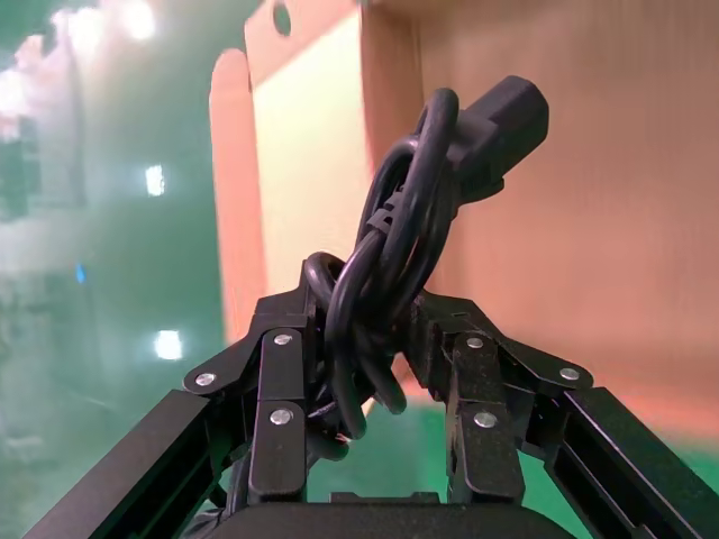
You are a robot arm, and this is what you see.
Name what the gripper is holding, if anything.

A bundled black cable

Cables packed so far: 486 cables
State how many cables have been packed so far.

So far, 486 cables have been packed.

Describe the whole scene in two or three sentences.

A black gripper with two jaws holds a coiled black cable with a plug-like end. Behind it is an open brown cardboard box. The box rests on a shiny green surface that reflects bright lights.

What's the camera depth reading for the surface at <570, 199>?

About 0.272 m.

